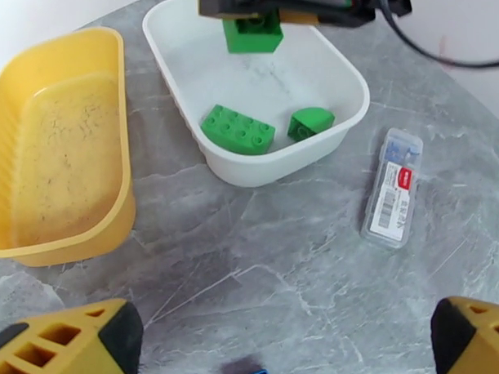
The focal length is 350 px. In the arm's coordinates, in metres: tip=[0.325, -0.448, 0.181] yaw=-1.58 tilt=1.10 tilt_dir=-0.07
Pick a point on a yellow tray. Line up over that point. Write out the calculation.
Yellow tray: pixel (54, 199)
Spot straight below the gripper: (259, 347)
Error right in the picture ≈ -0.201 m
Error up in the picture ≈ 0.103 m
Picture right, in the arm's axes = (cos(yaw), sin(yaw)) = (cos(-1.58), sin(-1.58)) = (-0.009, -1.000)
Picture up, in the arm's axes = (-sin(yaw), cos(yaw)) = (1.000, -0.009)
Move = error right × picture right + error up × picture up = -0.201 × (-0.009, -1.000) + 0.103 × (1.000, -0.009) = (0.105, 0.200) m
Goal = tip + move = (0.325, -0.448) + (0.105, 0.200) = (0.430, -0.248) m
Distance to move = √(0.105² + 0.200²) = 0.226 m
Lined up before the move (within 0.02 m)? 0.226 ≥ 0.02, so no
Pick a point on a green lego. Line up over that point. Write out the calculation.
Green lego: pixel (235, 132)
Spot straight below the gripper: (259, 347)
Error right in the picture ≈ -0.030 m
Error up in the picture ≈ 0.180 m
Picture right, in the arm's axes = (cos(yaw), sin(yaw)) = (cos(-1.58), sin(-1.58)) = (-0.009, -1.000)
Picture up, in the arm's axes = (-sin(yaw), cos(yaw)) = (1.000, -0.009)
Move = error right × picture right + error up × picture up = -0.030 × (-0.009, -1.000) + 0.180 × (1.000, -0.009) = (0.180, 0.028) m
Goal = tip + move = (0.325, -0.448) + (0.180, 0.028) = (0.505, -0.420) m
Distance to move = √(0.180² + 0.028²) = 0.182 m
Lined up before the move (within 0.02 m)? 0.182 ≥ 0.02, so no
